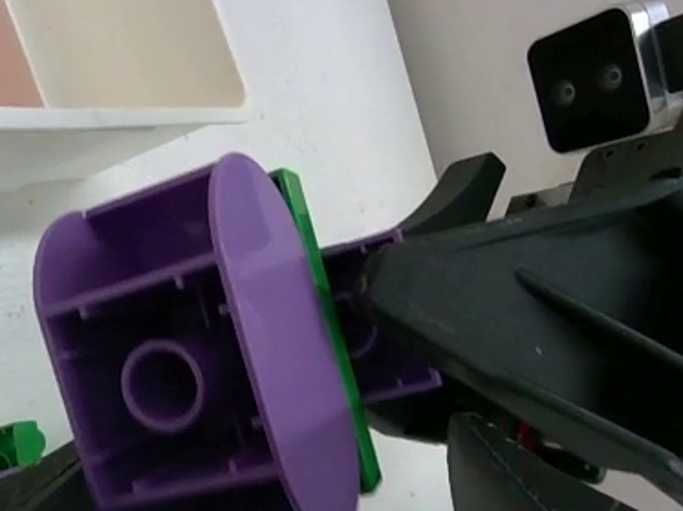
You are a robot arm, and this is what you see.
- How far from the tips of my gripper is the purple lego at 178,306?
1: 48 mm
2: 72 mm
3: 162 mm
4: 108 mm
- 1
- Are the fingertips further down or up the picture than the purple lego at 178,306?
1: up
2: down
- 2
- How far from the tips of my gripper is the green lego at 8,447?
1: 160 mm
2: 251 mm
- 1
